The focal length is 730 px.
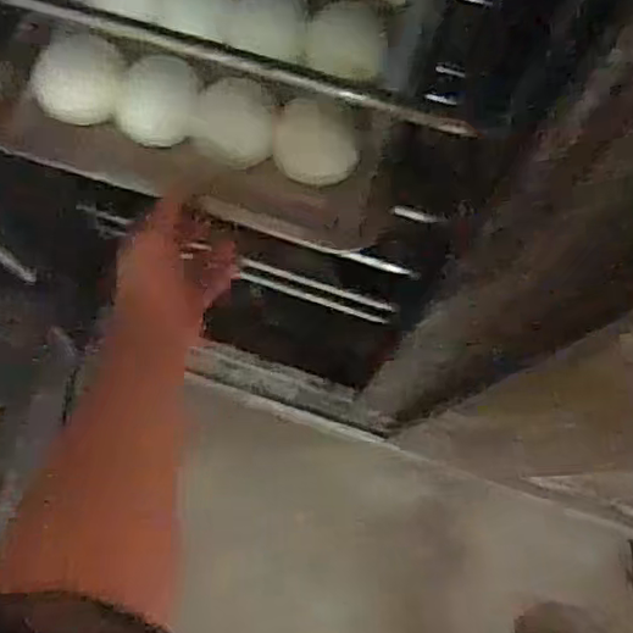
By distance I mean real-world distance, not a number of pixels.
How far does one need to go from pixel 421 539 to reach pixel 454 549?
6.6 centimetres

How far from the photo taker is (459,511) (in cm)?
153.3

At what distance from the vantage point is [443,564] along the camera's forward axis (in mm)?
1526

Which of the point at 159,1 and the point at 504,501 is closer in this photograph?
the point at 159,1

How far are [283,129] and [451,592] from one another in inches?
45.27

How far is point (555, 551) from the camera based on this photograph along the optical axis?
145.3cm

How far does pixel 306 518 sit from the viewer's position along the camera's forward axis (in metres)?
1.566

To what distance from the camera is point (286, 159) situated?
0.658m

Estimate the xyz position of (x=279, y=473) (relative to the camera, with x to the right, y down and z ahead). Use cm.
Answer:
(-7.8, 32.3, 157.2)

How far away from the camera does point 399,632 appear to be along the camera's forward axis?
1519 millimetres

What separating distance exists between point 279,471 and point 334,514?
141mm

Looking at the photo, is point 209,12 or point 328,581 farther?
point 328,581

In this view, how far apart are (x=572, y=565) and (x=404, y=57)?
1102 mm

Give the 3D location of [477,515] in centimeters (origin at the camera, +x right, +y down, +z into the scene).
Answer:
(31.9, 38.9, 152.3)

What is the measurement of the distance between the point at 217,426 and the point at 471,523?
546mm

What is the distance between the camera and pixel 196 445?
5.097 ft

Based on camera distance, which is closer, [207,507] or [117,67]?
[117,67]

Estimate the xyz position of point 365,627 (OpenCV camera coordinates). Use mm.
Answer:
(94, 609, 1533)

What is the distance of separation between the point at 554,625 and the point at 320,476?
507 mm

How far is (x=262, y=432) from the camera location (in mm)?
1570

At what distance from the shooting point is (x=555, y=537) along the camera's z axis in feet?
4.780
